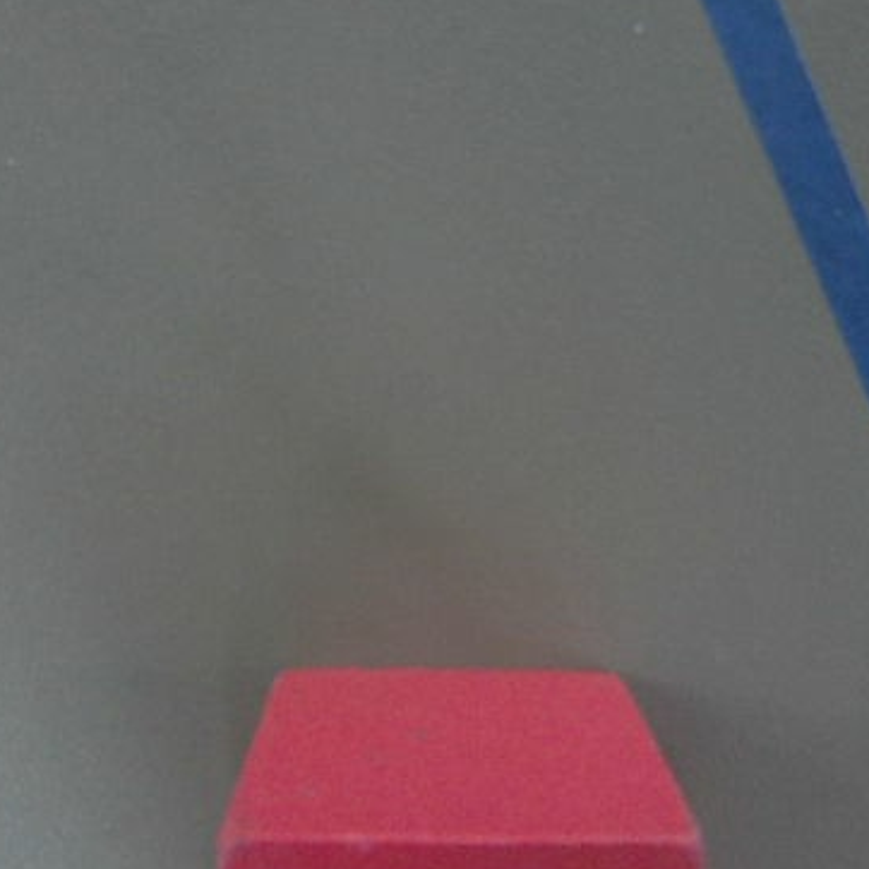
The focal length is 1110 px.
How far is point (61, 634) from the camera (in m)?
0.166
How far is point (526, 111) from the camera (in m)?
0.163
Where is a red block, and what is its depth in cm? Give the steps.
Pixel: (404, 790)
Edges: (236, 790), (678, 790)
Size in the image = 678 − 236 = 442 px
Actual size ≈ 4.9 cm
Depth = focal length × actual size / size in the image = 1110 × 4.9 / 442 = 12.3 cm
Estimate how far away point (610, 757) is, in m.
0.134
